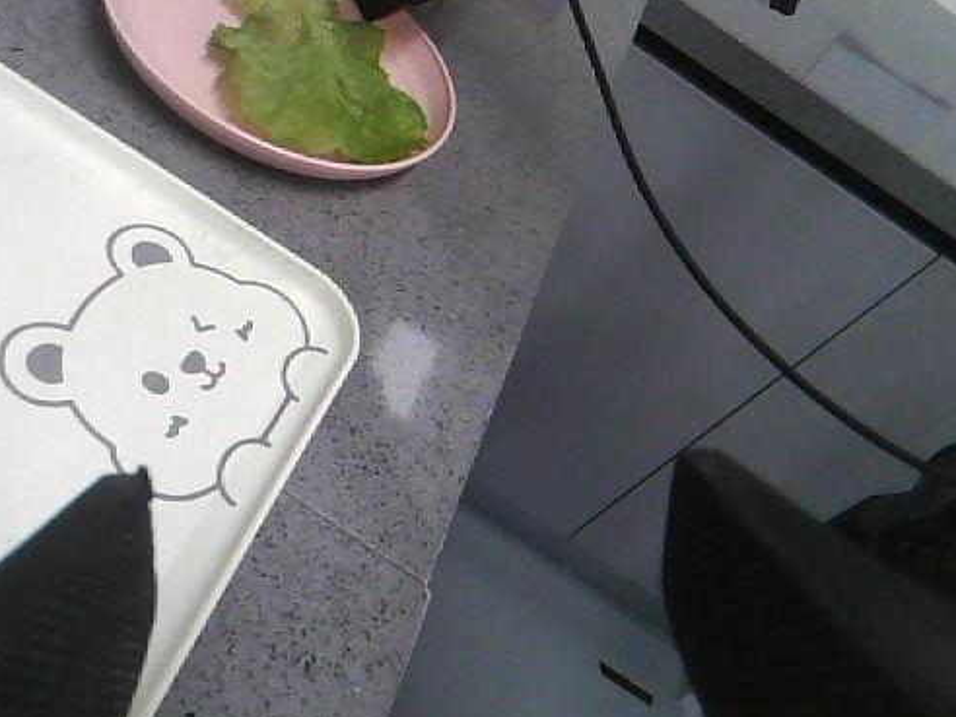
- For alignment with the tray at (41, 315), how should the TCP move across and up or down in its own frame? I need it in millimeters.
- 128 millimeters left / 69 millimeters down
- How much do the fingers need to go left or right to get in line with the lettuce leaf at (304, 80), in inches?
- 1.7 inches left
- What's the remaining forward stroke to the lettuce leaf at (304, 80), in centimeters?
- approx. 39.2 centimeters
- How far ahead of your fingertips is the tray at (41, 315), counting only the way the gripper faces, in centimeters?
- approx. 22.6 centimeters
